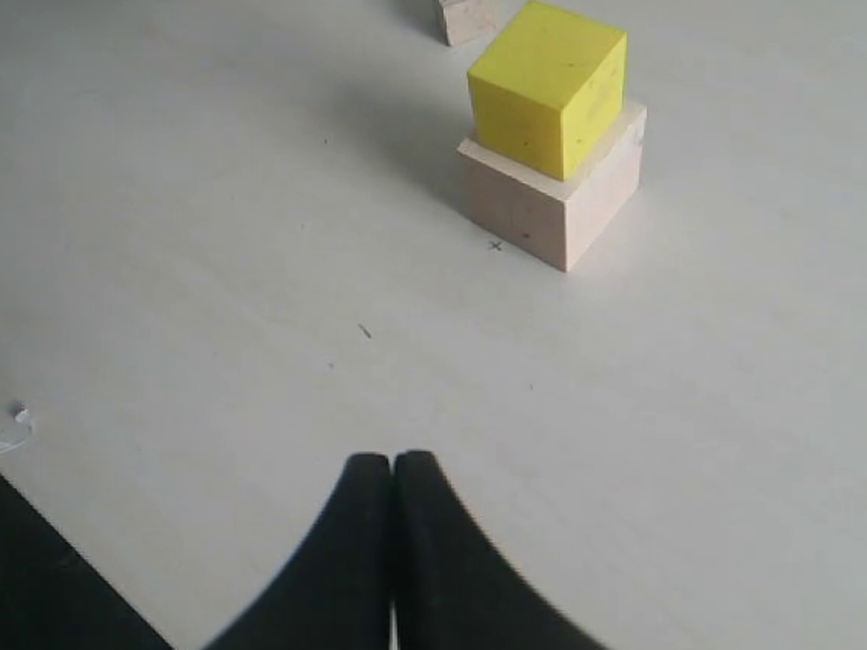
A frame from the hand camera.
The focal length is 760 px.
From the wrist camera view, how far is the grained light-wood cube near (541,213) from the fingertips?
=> about 35.8 cm
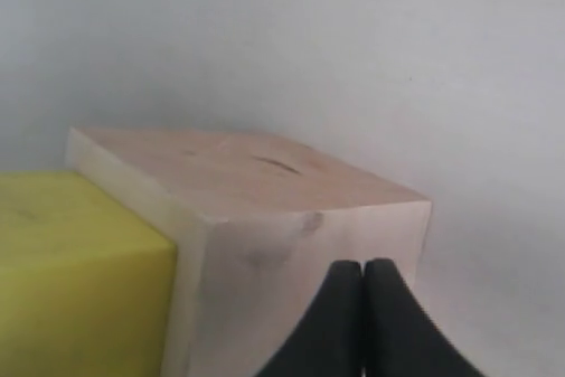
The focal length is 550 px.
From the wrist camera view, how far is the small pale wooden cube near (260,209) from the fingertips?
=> about 3.4 cm
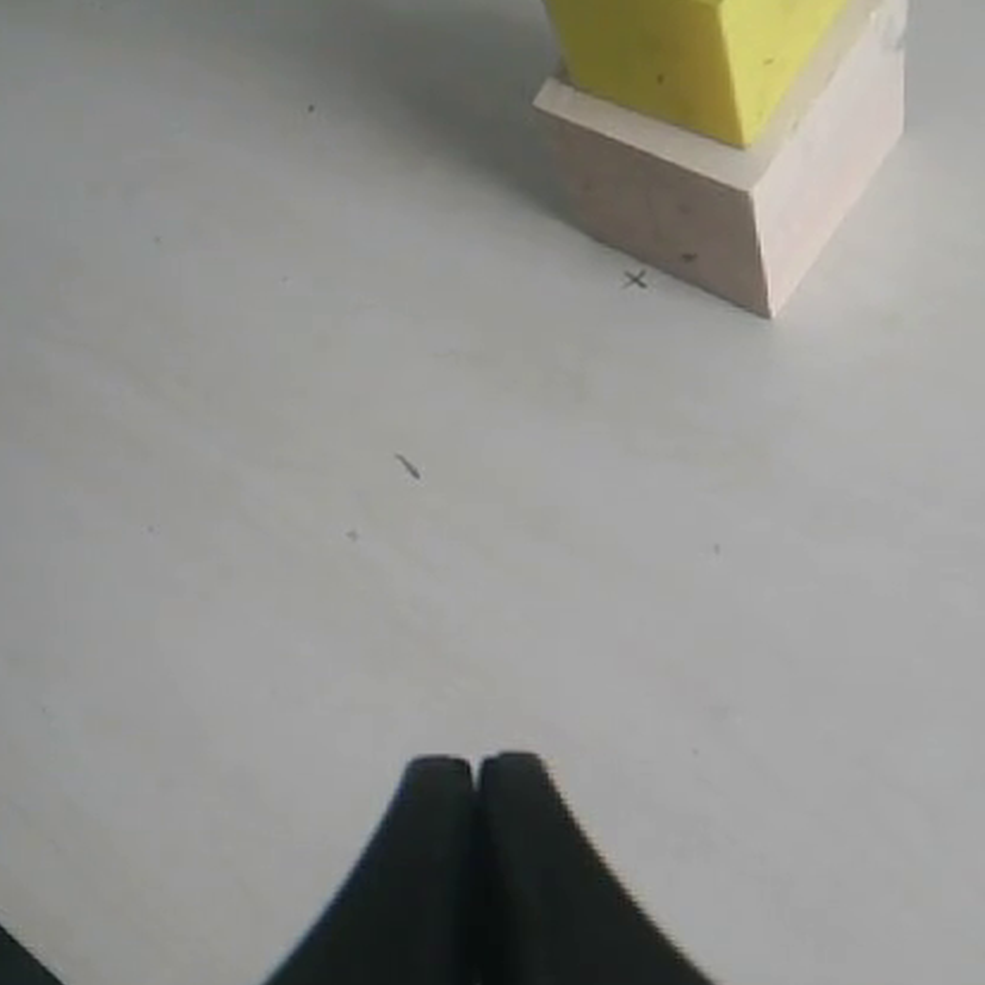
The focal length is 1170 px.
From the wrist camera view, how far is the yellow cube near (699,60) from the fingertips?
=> about 25.4 cm
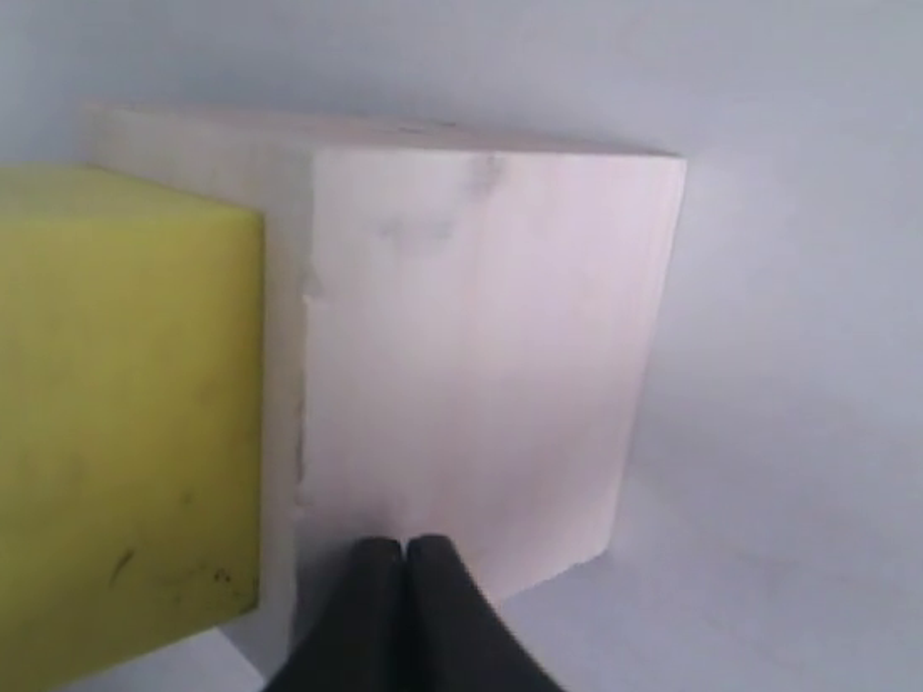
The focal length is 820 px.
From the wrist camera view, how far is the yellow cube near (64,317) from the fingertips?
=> about 6.1 cm
